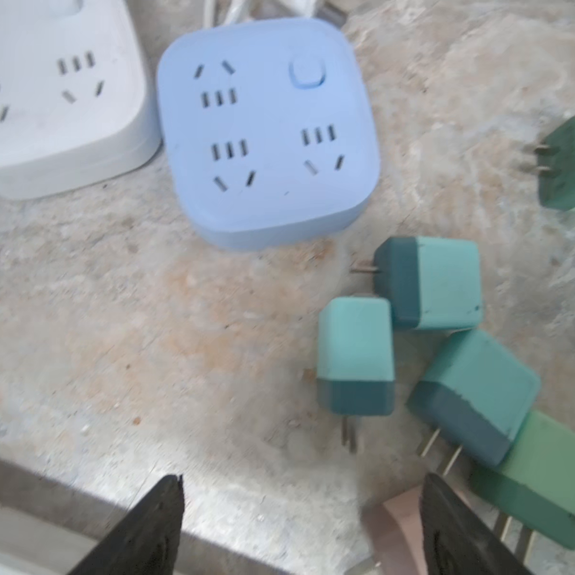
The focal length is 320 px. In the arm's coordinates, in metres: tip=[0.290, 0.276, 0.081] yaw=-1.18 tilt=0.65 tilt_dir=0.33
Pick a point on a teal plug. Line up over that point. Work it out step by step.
Teal plug: pixel (354, 355)
Where the gripper would land: (283, 443)
Error right in the picture ~ 0.028 m
Error up in the picture ~ 0.039 m
Picture right, in the arm's axes = (cos(yaw), sin(yaw)) = (cos(-1.18), sin(-1.18)) = (0.381, -0.925)
Picture up, in the arm's axes = (-sin(yaw), cos(yaw)) = (0.925, 0.381)
Move = error right * picture right + error up * picture up = 0.028 * (0.381, -0.925) + 0.039 * (0.925, 0.381) = (0.047, -0.011) m
New position = tip + move = (0.290, 0.276) + (0.047, -0.011) = (0.337, 0.265) m
Distance to move = sqrt(0.047**2 + (-0.011)**2) = 0.048 m
Already lined up (within 0.02 m)? 0.048 >= 0.02, so no
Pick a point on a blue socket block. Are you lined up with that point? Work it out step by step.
Blue socket block: pixel (263, 133)
Where the gripper would land: (283, 443)
Error right in the picture ~ -0.009 m
Error up in the picture ~ 0.135 m
Picture right, in the arm's axes = (cos(yaw), sin(yaw)) = (cos(-1.18), sin(-1.18)) = (0.381, -0.925)
Picture up, in the arm's axes = (-sin(yaw), cos(yaw)) = (0.925, 0.381)
Move = error right * picture right + error up * picture up = -0.009 * (0.381, -0.925) + 0.135 * (0.925, 0.381) = (0.121, 0.060) m
New position = tip + move = (0.290, 0.276) + (0.121, 0.060) = (0.411, 0.336) m
Distance to move = sqrt(0.121**2 + 0.060**2) = 0.135 m
Lined up (within 0.02 m)? 0.135 >= 0.02, so no
